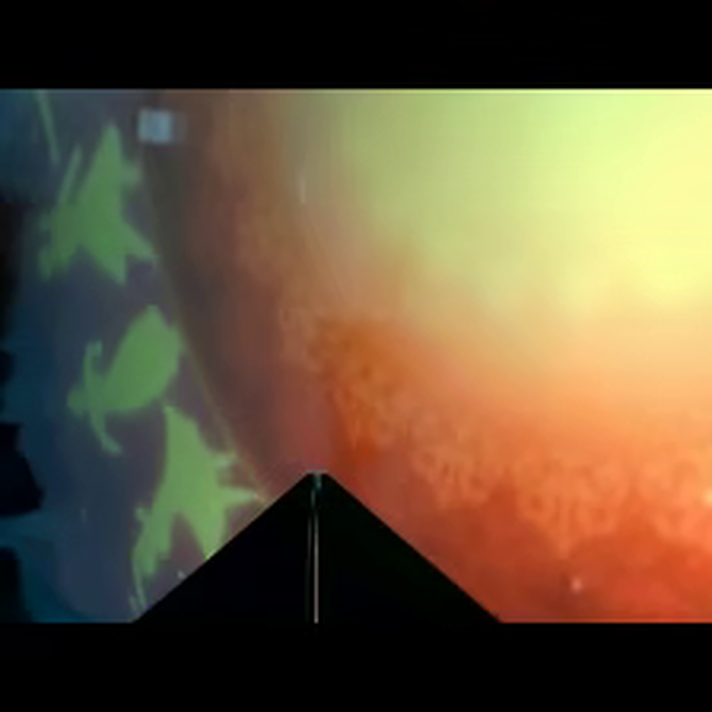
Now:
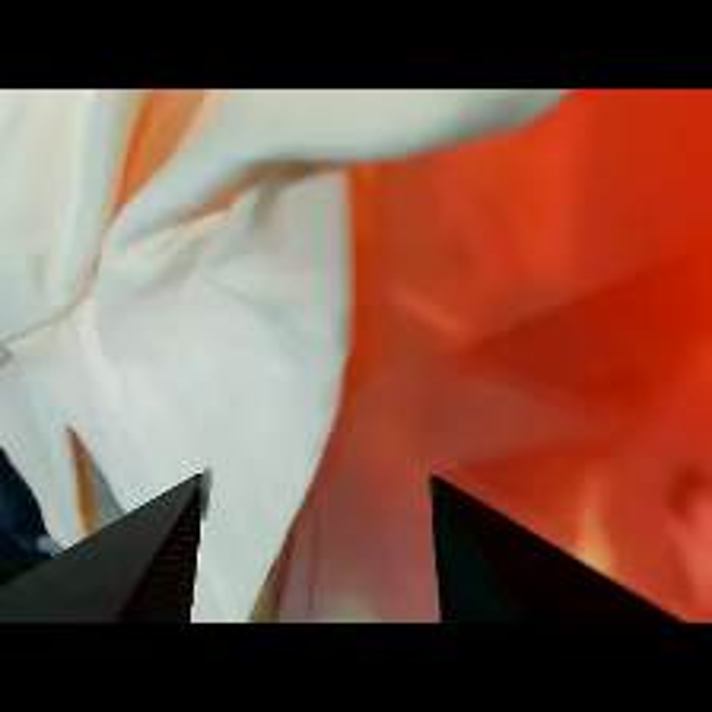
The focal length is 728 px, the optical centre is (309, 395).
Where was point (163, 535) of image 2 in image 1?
on the gripper
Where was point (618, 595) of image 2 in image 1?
on the gripper
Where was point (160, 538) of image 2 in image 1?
on the gripper
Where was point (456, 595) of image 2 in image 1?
on the gripper
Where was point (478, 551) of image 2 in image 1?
on the gripper
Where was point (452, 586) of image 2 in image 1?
on the gripper
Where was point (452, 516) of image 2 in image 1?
on the gripper
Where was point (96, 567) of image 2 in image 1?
on the gripper
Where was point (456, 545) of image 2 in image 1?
on the gripper
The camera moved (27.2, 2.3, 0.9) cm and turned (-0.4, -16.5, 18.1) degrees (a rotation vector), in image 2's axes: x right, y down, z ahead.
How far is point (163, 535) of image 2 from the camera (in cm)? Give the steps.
In image 1: it moves with the camera, so can't triangulate
Estimated depth ≈ 16.5 cm
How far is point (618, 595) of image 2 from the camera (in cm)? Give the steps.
In image 1: it moves with the camera, so can't triangulate
Estimated depth ≈ 12.4 cm
